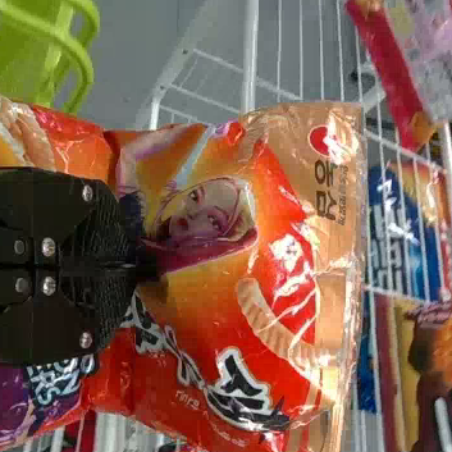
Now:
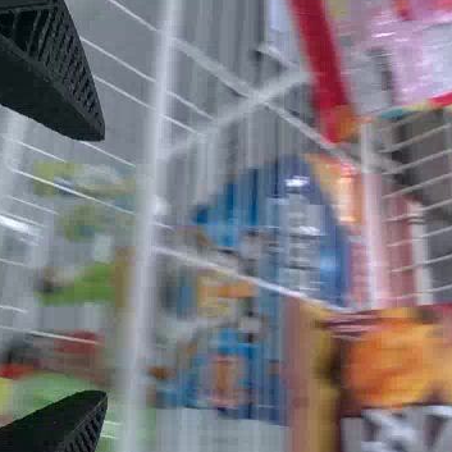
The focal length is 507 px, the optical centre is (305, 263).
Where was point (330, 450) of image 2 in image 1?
[422, 430]
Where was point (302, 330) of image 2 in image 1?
[393, 324]
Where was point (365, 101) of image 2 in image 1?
[437, 107]
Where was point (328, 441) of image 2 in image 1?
[420, 422]
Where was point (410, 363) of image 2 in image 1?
out of view
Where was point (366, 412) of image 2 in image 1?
out of view
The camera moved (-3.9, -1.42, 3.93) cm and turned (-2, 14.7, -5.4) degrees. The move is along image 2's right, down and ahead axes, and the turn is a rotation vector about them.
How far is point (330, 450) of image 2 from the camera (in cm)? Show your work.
Same point in image 1: (422, 430)
Lens distortion: small
With the camera's turn undone = (422, 430) rotated by (2, -14.7, 5.4) degrees = (275, 411)
Parallax in x = 275 - 330 = -55 px
Pixels from centre = 275 - 305 = -30 px
Depth = (focal length * move right - pixels from centre * move ahead) / parallax = (507 * (-3.9) - (-30) * 3.93) / (-55) = (-1977.3 - (-117.9)) / (-55) = -1859.4 / (-55) = 33.8 cm
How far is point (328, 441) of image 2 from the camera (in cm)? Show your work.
Same point in image 1: (420, 422)
Lens distortion: small
With the camera's turn undone = (420, 422) rotated by (2, -14.7, 5.4) degrees = (274, 403)
Parallax in x = 274 - 328 = -54 px
Pixels from centre = 274 - 305 = -31 px
Depth = (focal length * move right - pixels from centre * move ahead) / parallax = (507 * (-3.9) - (-31) * 3.93) / (-54) = (-1977.3 - (-121.83)) / (-54) = -1855.47 / (-54) = 34.4 cm
